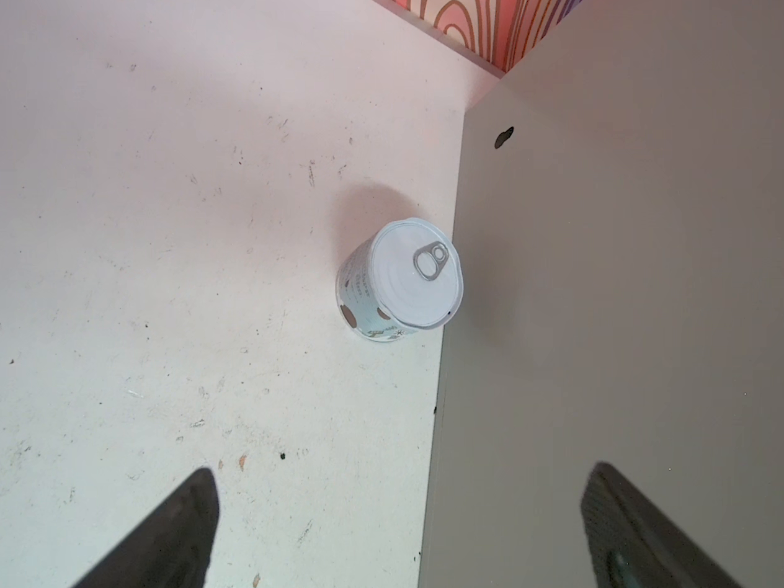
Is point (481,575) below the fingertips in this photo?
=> Yes.
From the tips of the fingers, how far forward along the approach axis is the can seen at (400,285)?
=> Around 0.179 m forward.
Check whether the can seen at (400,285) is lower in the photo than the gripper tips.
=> No.
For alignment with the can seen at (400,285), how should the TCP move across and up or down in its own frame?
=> Move 0.005 m right and 0.053 m down.
